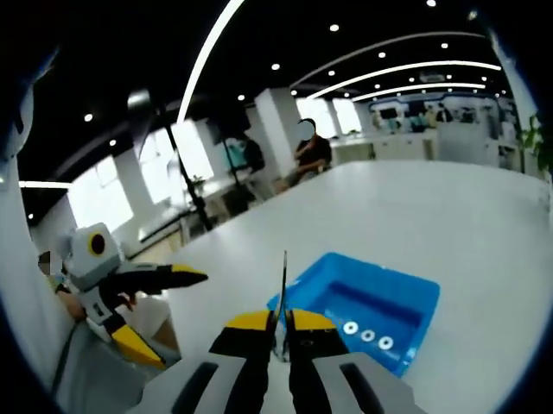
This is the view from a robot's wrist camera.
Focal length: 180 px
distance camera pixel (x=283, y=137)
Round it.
Looks like 3.56 m.
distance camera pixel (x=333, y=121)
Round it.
Looks like 5.04 m.
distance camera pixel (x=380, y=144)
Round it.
Looks like 2.15 m.
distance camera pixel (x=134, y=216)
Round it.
Looks like 3.11 m.
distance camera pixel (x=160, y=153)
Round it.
Looks like 3.22 m.
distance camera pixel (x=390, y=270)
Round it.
Looks like 0.18 m.
